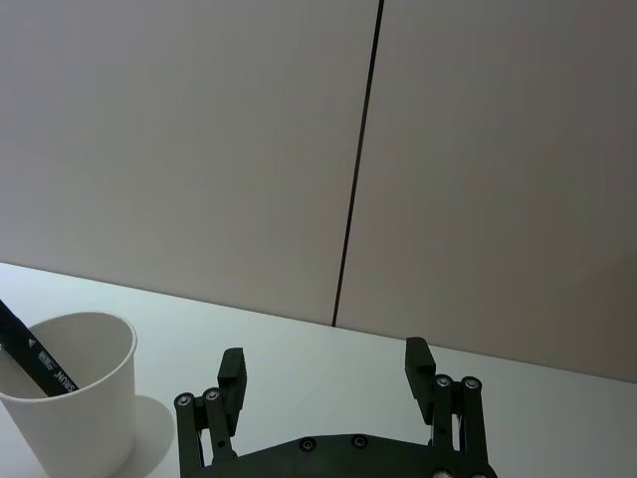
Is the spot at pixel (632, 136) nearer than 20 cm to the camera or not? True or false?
false
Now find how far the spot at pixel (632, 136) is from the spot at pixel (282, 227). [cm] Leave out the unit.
34.4
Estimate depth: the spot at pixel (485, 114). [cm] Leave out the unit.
35.8
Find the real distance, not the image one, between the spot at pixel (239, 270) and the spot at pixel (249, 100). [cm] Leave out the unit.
20.1
